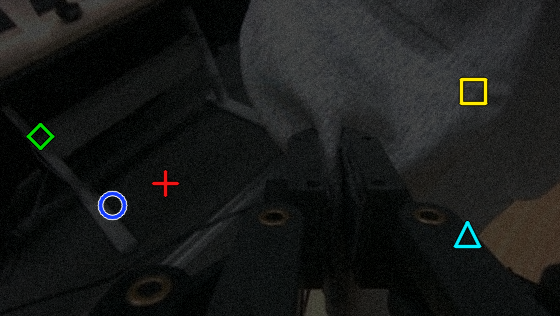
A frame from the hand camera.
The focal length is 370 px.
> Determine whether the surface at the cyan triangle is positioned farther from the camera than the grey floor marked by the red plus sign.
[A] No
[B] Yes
A
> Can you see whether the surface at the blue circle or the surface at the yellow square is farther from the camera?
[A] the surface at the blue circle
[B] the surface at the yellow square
A
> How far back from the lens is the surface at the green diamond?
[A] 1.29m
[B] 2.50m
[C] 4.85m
A
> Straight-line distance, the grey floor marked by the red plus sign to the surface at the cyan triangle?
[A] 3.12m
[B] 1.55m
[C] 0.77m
B
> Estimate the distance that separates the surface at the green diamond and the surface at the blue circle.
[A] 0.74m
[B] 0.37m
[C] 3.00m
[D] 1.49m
B
